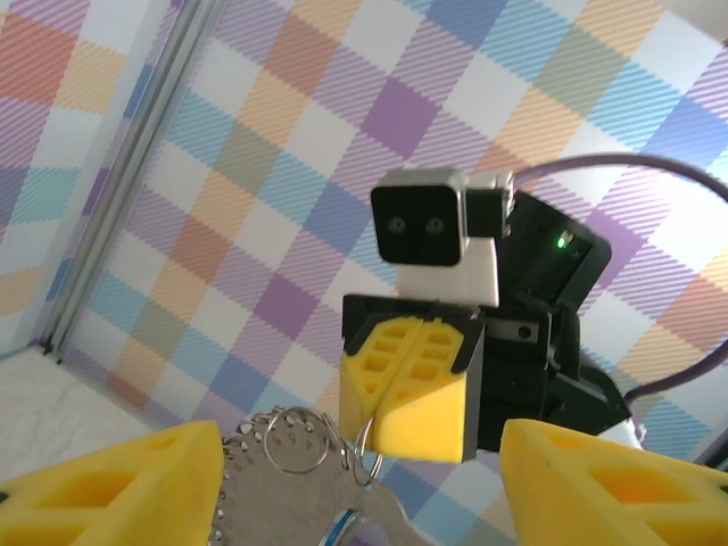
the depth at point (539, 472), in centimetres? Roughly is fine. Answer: about 8cm
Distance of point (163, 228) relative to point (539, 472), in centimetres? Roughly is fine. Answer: about 78cm
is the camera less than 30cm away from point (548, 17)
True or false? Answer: false
